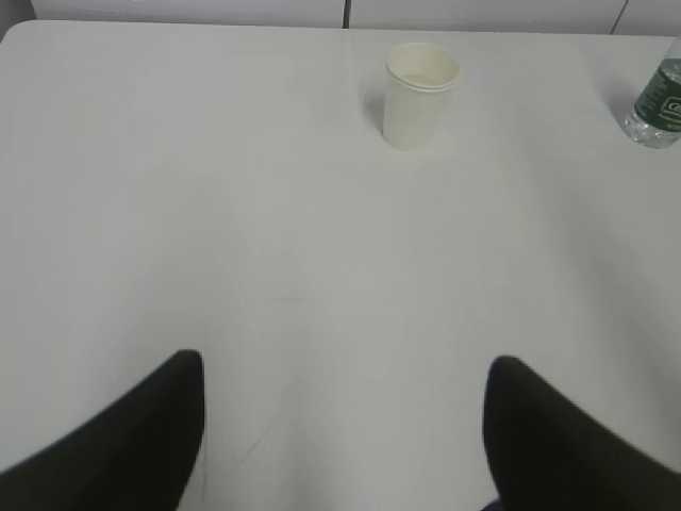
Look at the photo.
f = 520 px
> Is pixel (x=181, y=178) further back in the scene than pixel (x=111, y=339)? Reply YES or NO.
YES
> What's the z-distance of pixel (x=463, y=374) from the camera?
Around 38.3 cm.
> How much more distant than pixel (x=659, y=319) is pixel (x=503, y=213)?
6.5 cm, approximately.
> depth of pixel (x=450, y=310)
Estimated at 41.7 cm.
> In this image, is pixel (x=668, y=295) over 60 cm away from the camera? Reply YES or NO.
NO
